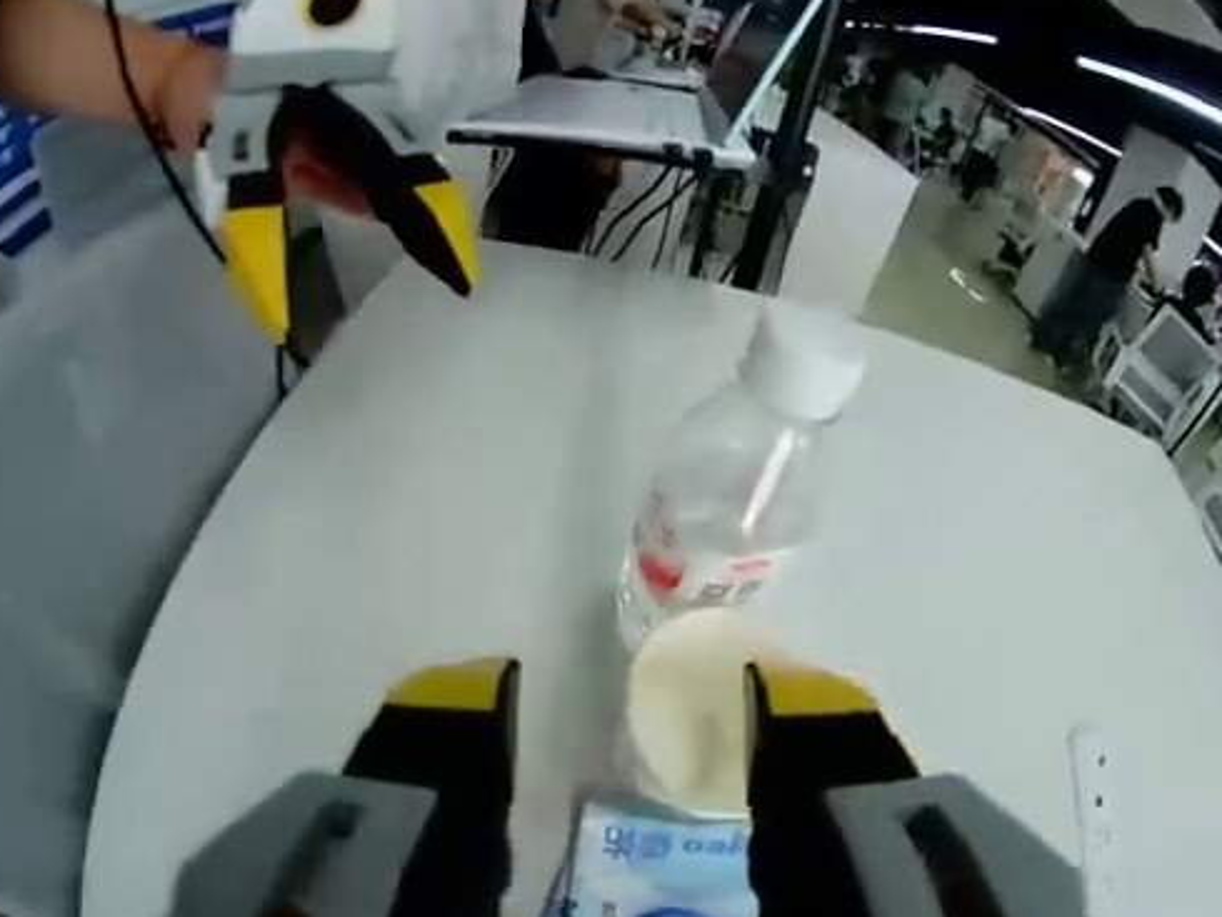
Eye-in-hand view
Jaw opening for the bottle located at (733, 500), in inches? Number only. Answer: 2.0
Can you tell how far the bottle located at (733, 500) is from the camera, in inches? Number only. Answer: 6.1
